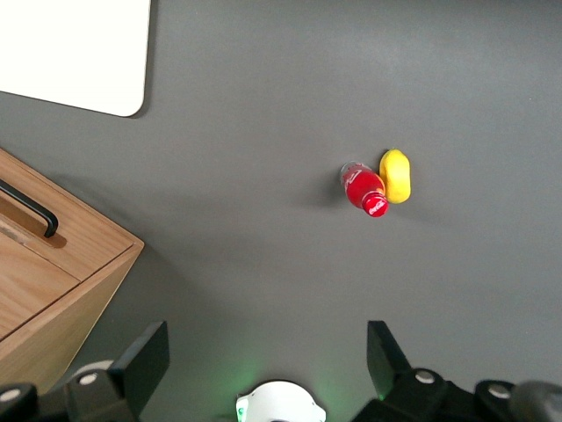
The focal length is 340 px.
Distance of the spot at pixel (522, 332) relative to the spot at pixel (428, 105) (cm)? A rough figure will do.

about 46cm

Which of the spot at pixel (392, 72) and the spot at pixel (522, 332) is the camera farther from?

the spot at pixel (522, 332)

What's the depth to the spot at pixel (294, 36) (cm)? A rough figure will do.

about 50cm

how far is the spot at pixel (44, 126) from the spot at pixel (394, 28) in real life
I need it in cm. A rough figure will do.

about 58cm

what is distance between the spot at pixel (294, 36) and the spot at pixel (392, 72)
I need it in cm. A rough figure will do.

about 16cm

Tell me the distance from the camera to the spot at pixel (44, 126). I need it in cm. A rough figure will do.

about 56cm

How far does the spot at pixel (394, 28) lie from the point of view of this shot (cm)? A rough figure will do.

about 50cm

